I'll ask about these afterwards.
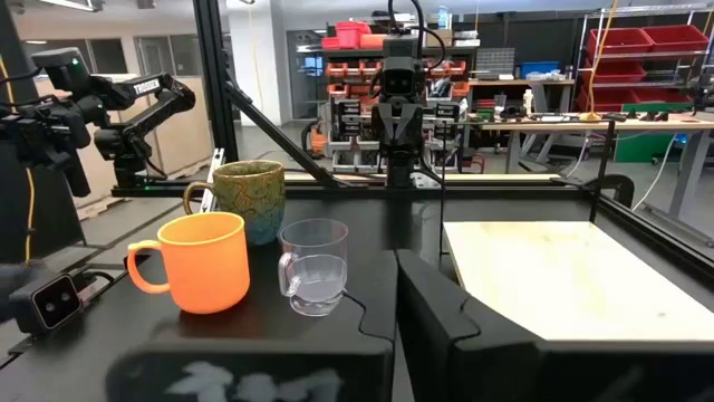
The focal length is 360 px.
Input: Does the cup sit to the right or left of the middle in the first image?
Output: Left
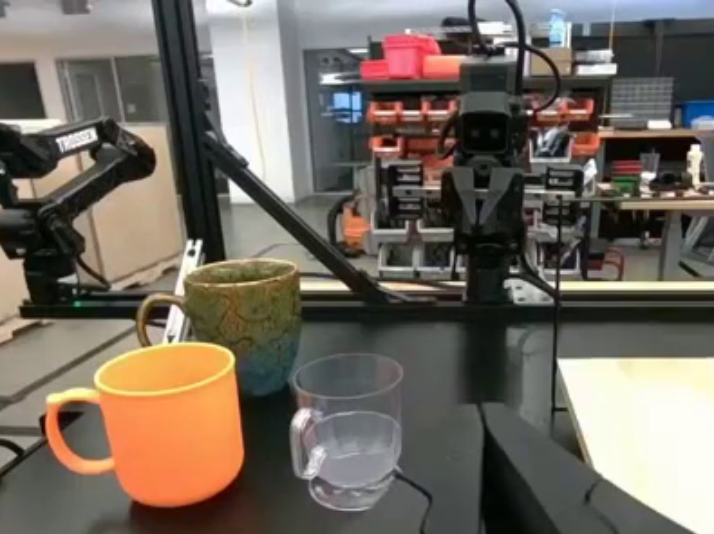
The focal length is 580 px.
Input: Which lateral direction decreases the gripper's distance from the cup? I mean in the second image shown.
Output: Left
